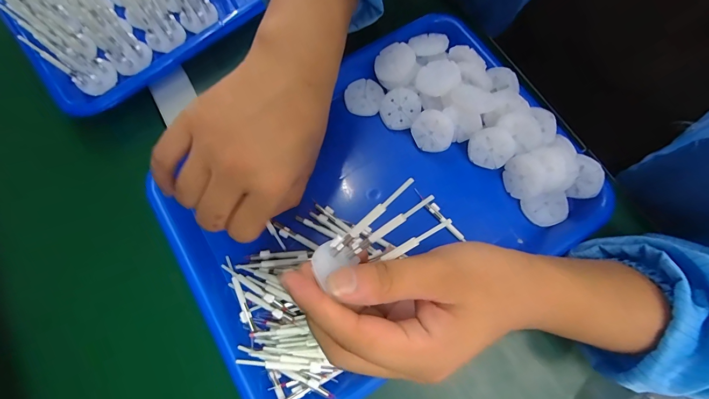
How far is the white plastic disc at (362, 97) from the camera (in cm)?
32.2
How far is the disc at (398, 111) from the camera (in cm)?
31.2
